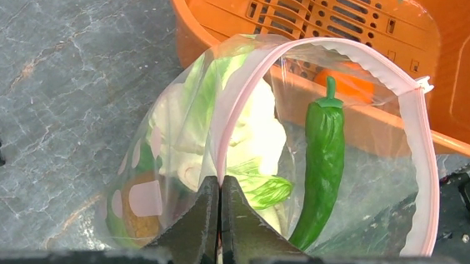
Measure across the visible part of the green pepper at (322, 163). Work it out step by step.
Physical size: about 2.4 cm
Edges: (305, 161), (343, 166)
Apparent size = sqrt((343 - 305)^2 + (166 - 161)^2) = 38 px
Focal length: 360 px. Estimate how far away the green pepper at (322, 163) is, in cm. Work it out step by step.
Depth = focal length * physical size / apparent size = 360 * 2.4 / 38 = 22.7 cm
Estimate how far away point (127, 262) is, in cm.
3.3
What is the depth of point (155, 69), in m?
0.444
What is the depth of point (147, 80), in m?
0.440
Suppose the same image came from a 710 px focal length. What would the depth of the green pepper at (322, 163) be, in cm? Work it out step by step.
Depth = focal length * physical size / apparent size = 710 * 2.4 / 38 = 44.8 cm
